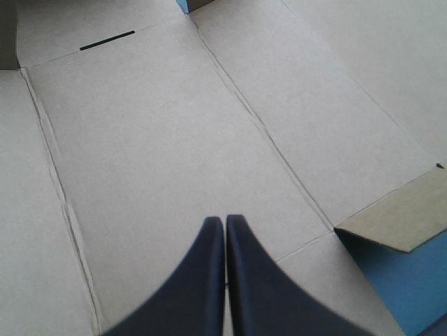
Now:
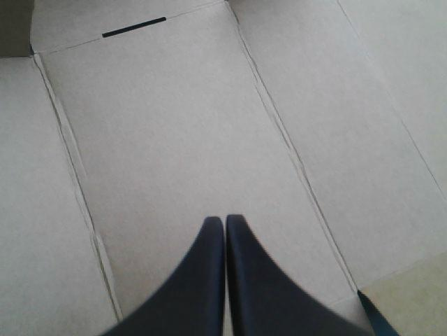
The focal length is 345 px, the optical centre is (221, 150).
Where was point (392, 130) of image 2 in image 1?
[344, 87]
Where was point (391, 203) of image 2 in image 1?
[355, 146]
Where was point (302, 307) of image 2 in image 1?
on the gripper
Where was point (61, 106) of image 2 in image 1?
[43, 104]
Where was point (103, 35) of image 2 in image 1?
[80, 48]
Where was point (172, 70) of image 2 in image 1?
[139, 66]
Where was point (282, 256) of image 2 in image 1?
[253, 204]
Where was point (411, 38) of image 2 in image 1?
[349, 16]
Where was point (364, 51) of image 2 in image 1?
[309, 31]
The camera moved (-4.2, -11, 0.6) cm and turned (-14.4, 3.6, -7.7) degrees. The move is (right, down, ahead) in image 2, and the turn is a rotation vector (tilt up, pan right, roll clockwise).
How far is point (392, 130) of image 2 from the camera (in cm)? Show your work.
Match in image 1: (344, 87)
Lens distortion: small
Without the rotation = (344, 87) rotated by (14.4, -3.6, 7.7) degrees = (342, 11)
Shift in y = 11 − 130 = -119 px
Pixels from centre = 11 − 150 = -139 px
Depth = (focal length × move down − pixels from centre × move ahead) ÷ shift = (345 × (-11) − (-139) × 0.6) ÷ (-119) = (-3795 − (-83.4)) ÷ (-119) = -3711.6 ÷ (-119) = 31.2 cm
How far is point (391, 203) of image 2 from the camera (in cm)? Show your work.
Match in image 1: (355, 146)
Lens distortion: small
Without the rotation = (355, 146) rotated by (14.4, -3.6, 7.7) degrees = (339, 76)
Shift in y = 76 − 203 = -127 px
Pixels from centre = 76 − 150 = -74 px
Depth = (focal length × move down − pixels from centre × move ahead) ÷ shift = (345 × (-11) − (-74) × 0.6) ÷ (-127) = (-3795 − (-44.4)) ÷ (-127) = -3750.6 ÷ (-127) = 29.5 cm
